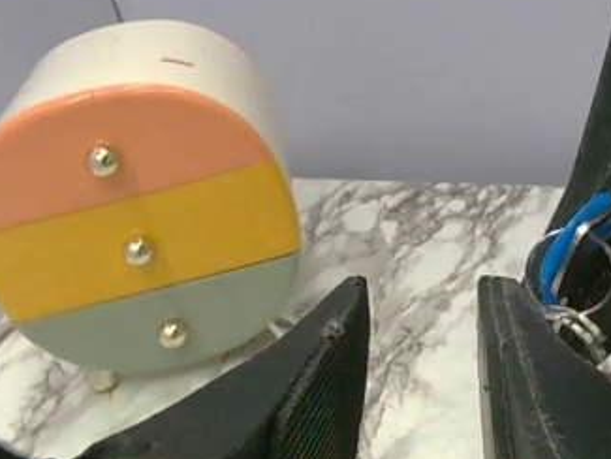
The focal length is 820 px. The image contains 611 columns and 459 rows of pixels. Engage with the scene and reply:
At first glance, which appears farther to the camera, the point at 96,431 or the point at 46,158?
the point at 96,431

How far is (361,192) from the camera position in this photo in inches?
34.86

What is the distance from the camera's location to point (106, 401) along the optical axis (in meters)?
0.70

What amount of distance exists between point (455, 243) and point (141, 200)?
0.982 feet

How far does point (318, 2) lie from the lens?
85.9 centimetres

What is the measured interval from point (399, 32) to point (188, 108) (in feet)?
1.09

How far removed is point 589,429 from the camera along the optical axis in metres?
0.08

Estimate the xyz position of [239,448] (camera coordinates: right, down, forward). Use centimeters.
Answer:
(-0.5, 1.9, 7.5)

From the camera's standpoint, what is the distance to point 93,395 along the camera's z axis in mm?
716

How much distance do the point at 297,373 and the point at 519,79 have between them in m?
0.76

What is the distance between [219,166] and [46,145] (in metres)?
0.11

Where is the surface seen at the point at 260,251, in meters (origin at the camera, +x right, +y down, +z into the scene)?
(-0.032, 0.016, 0.640)

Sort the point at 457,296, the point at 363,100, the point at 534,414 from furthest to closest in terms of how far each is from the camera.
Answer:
the point at 363,100
the point at 457,296
the point at 534,414

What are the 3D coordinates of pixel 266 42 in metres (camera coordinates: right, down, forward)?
(-0.041, -0.208, 0.918)

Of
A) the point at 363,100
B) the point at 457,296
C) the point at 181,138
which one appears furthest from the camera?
the point at 363,100

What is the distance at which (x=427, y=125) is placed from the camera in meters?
0.89

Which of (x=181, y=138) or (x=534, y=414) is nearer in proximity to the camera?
(x=534, y=414)

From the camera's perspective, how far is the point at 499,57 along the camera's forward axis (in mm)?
802

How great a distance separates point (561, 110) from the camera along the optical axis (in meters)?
0.80

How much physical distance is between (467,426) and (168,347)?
9.50 inches

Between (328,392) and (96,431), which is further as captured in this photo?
(96,431)

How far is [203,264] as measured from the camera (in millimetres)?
639

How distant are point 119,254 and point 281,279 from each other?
0.392 feet
